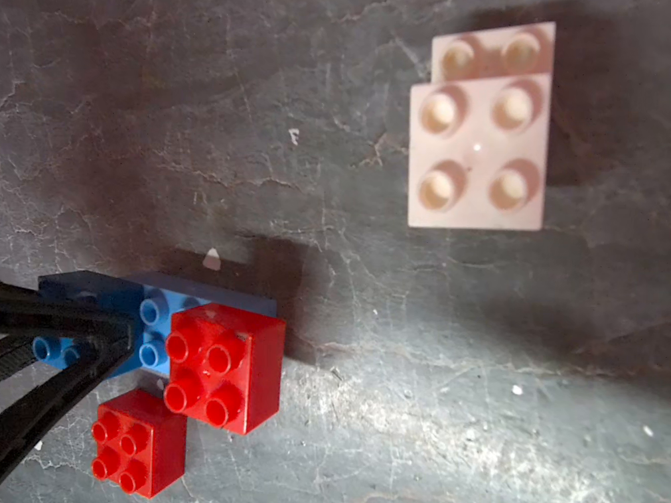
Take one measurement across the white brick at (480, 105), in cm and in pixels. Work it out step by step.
Actual size: about 5.2 cm
Edges: (477, 229), (483, 30)
Size in the image = sqrt((483 - 477)^2 + (229 - 30)^2) = 199 px
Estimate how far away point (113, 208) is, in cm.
19.9
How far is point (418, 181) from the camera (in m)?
0.106
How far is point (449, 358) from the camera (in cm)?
15.3
